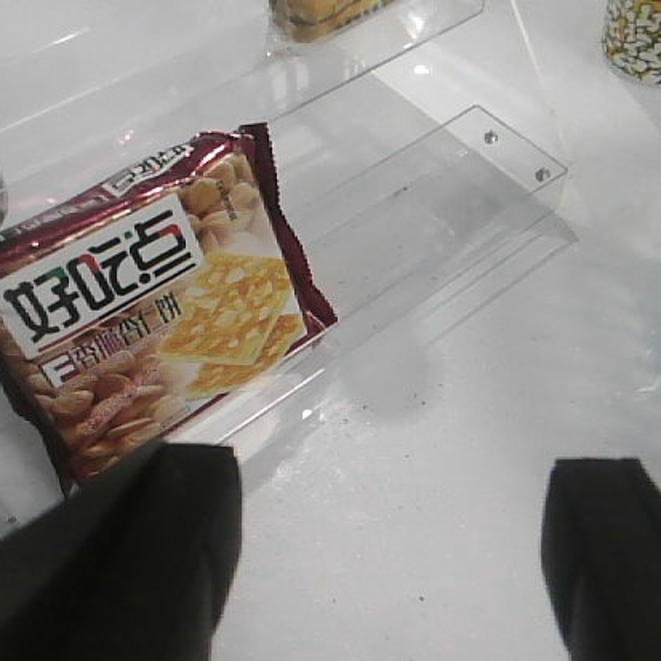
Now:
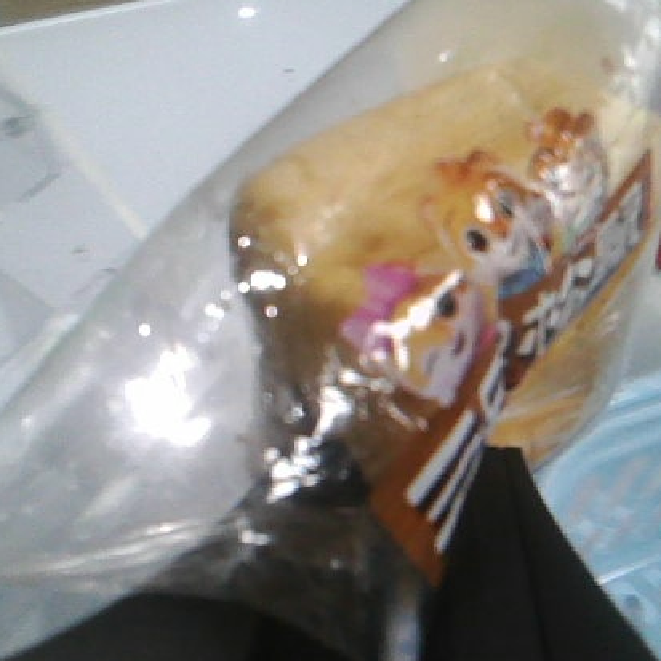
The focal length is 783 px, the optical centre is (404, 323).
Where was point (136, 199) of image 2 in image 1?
out of view
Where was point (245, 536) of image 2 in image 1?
out of view
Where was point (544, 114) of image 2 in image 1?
out of view
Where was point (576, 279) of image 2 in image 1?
out of view
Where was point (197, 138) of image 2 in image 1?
out of view
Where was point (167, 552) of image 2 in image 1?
out of view
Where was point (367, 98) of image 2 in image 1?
out of view
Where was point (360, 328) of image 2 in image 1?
out of view
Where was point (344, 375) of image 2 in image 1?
out of view
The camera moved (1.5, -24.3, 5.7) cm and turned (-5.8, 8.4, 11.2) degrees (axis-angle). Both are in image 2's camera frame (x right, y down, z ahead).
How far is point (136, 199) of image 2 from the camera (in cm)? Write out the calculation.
Match in image 1: out of view, so can't triangulate
Depth by eye ≈ 53.0 cm
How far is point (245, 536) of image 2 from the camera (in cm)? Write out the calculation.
Match in image 1: out of view, so can't triangulate
Depth by eye ≈ 8.7 cm
